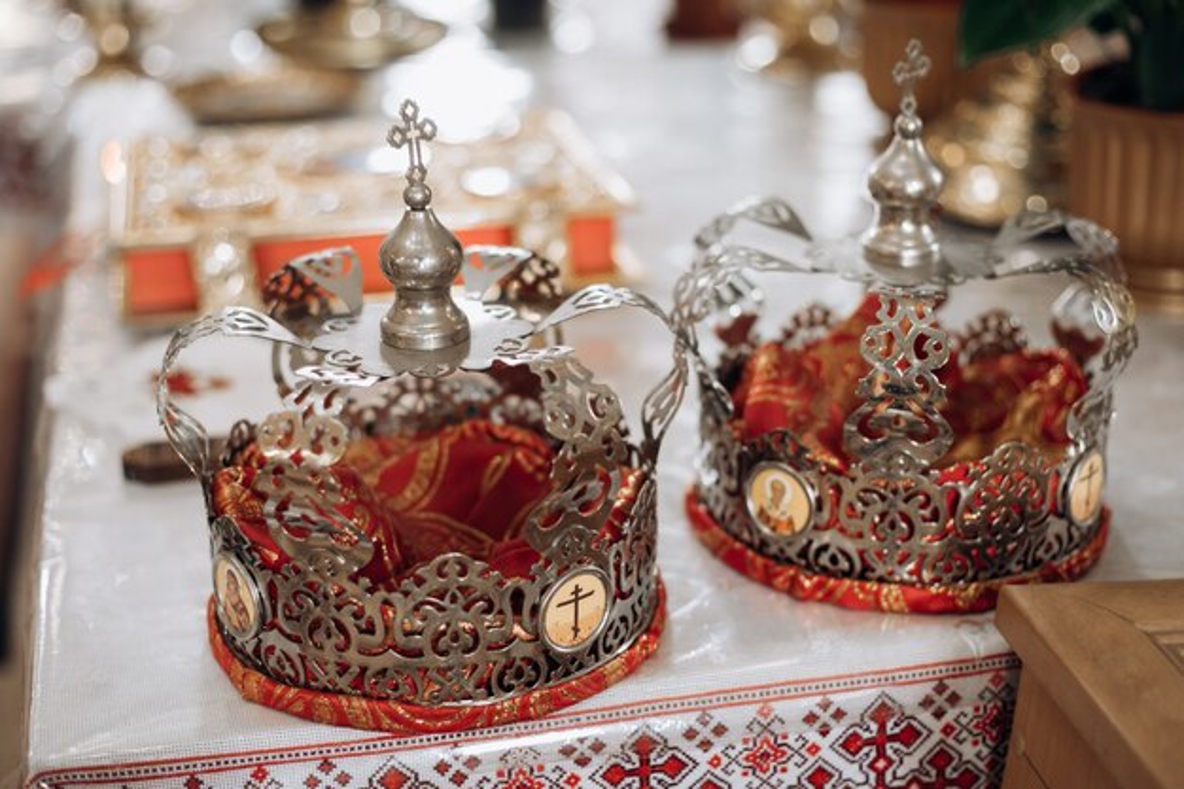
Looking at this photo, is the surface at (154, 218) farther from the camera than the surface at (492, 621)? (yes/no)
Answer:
yes
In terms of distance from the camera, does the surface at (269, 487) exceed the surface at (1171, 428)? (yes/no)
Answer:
no
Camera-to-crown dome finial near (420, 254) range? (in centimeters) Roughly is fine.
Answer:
93 centimetres from the camera.
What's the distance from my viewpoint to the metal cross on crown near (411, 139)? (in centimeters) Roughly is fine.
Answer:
Looks like 94 centimetres.
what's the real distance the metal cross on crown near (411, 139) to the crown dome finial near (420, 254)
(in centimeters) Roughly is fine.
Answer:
5 centimetres
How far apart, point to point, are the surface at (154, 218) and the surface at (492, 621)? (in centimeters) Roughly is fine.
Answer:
approx 57 centimetres
